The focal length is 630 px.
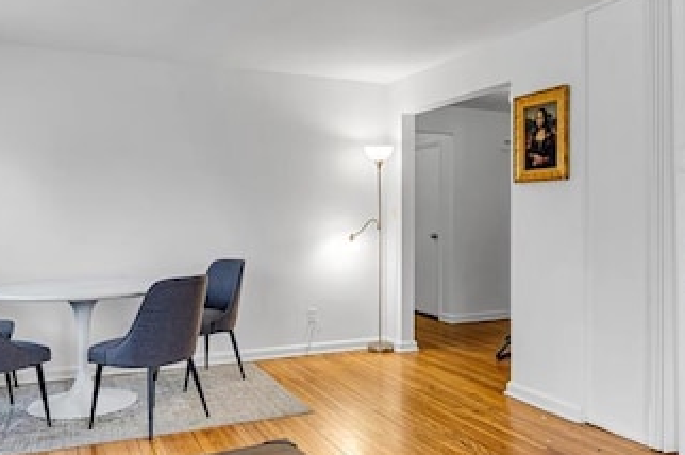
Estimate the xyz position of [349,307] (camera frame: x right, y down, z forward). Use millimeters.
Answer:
(77, 685, 5527)

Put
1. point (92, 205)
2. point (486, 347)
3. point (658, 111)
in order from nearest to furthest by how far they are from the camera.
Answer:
point (658, 111)
point (92, 205)
point (486, 347)

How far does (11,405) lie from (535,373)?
3.21 metres

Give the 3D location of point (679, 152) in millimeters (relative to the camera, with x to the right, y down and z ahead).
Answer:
(1663, -374, 3011)

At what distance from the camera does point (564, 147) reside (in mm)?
3620

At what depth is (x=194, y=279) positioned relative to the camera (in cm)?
348

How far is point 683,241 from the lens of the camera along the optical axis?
3.01 meters

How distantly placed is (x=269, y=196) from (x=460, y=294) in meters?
2.61

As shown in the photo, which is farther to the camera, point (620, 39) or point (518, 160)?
point (518, 160)

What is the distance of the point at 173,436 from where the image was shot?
3484mm

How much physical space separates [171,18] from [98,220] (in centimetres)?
166

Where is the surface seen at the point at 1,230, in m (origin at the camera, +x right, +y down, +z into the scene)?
(-2.31, 0.01, 4.44)

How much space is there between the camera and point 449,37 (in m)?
4.11

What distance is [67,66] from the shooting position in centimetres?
458

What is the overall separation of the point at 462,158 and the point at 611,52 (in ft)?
11.0

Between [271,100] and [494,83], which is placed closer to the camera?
[494,83]

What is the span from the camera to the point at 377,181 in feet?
18.3

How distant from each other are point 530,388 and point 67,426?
272 centimetres

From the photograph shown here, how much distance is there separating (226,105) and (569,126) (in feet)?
8.83

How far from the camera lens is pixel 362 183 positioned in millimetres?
5542

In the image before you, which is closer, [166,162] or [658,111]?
[658,111]

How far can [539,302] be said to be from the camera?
3890 mm

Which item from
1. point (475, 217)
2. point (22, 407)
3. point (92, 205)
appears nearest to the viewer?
point (22, 407)
